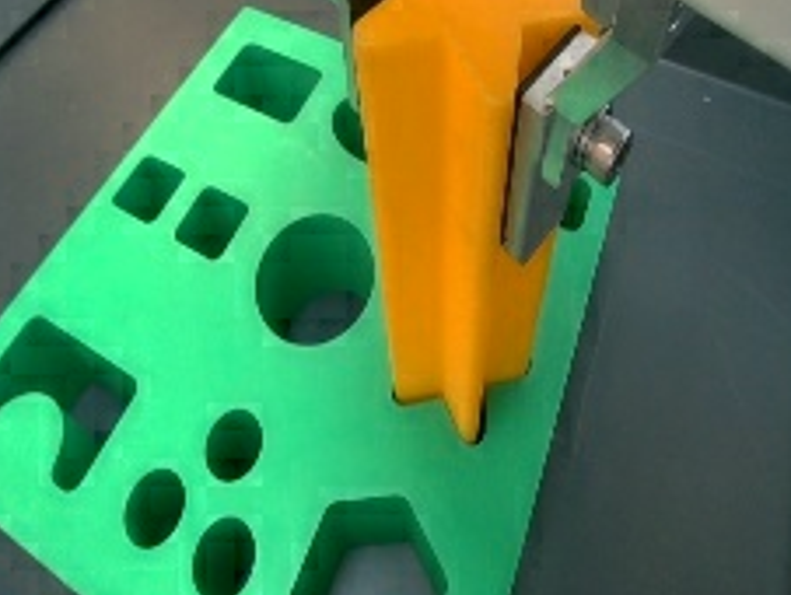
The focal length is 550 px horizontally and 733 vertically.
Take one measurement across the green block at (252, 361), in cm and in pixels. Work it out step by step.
True size ≈ 22.1 cm
Edge pixels: (54, 255), (531, 512)
Size in pixels = √((531 - 54)² + (512 - 255)²) = 542 px
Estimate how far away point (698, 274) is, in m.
0.293
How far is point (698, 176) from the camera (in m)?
0.323
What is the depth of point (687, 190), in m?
0.318
